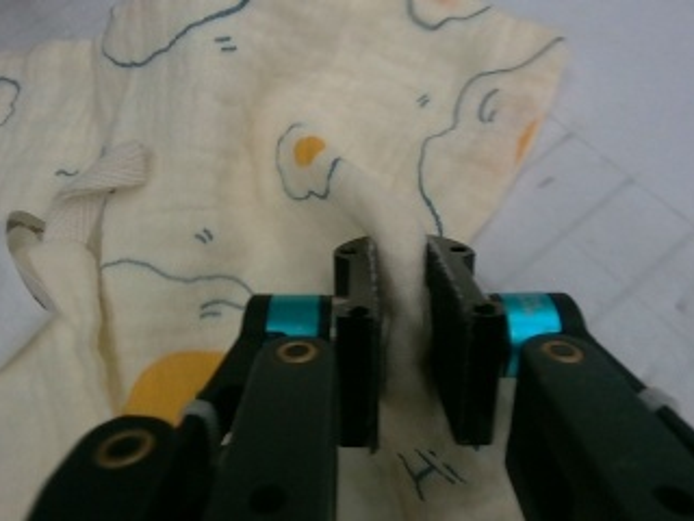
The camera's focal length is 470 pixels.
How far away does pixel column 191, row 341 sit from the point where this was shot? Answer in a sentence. Pixel column 191, row 341 sits about 10.1 cm away.
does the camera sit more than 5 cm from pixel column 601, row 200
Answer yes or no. yes
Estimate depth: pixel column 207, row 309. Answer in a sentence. It's 10.3 cm away.
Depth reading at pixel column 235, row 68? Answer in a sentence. It's about 13.5 cm away.
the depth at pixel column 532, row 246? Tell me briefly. Approximately 11.6 cm.
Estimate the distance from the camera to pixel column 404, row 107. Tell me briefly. Somewhere near 13.0 cm.
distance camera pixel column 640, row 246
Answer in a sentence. It's about 11.2 cm away.
